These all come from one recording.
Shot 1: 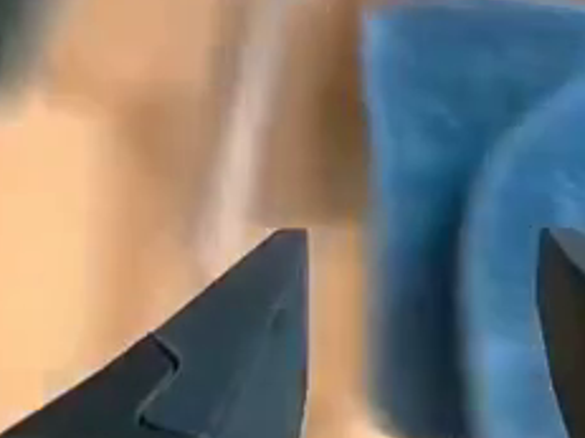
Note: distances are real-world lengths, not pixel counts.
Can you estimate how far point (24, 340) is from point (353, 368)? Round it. The distance separating point (353, 368) and point (24, 340) is roughly 12 centimetres.
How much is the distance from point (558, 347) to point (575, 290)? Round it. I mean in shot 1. From point (558, 347) to point (575, 290) it is 1 centimetre.
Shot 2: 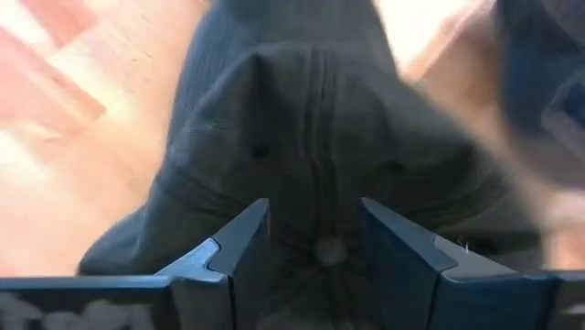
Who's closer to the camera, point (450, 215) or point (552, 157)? Comparing point (450, 215) and point (552, 157), the smaller distance from the camera belongs to point (450, 215).
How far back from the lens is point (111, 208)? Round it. Point (111, 208) appears at a camera distance of 15 centimetres.
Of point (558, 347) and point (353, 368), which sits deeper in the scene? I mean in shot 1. Looking at point (558, 347) and point (353, 368), the one further back is point (353, 368).
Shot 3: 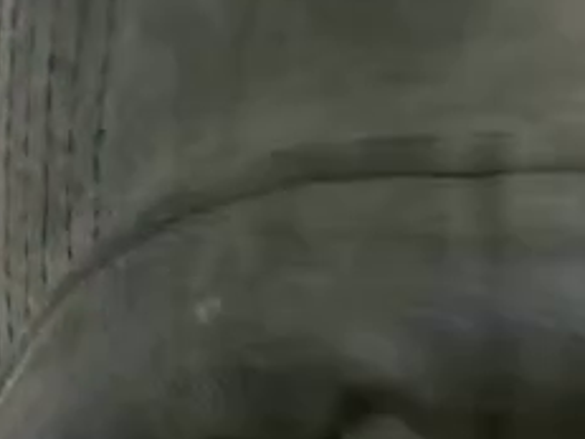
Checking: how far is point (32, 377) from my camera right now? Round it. In camera coordinates, point (32, 377) has a depth of 11 centimetres.
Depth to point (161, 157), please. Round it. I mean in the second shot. The scene depth at point (161, 157) is 16 centimetres.
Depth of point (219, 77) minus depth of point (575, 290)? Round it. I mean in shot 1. The camera's distance to point (219, 77) is greater than its distance to point (575, 290) by 15 centimetres.
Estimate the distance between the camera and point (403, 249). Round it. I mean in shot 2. Point (403, 249) sits 7 centimetres from the camera.
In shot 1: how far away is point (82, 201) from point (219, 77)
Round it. distance from point (219, 77) to point (82, 201) is roughly 5 centimetres
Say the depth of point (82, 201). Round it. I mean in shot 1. The camera is separated from point (82, 201) by 25 centimetres.
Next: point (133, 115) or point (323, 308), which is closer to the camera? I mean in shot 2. Checking point (133, 115) against point (323, 308), the one with less depth is point (323, 308).
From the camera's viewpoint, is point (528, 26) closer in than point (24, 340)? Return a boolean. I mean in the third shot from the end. True
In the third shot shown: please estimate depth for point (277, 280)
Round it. From the lens, point (277, 280) is about 9 centimetres away.
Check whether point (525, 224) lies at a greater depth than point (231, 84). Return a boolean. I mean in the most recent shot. False
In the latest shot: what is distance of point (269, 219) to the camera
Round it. Seen from the camera, point (269, 219) lies at a depth of 9 centimetres.
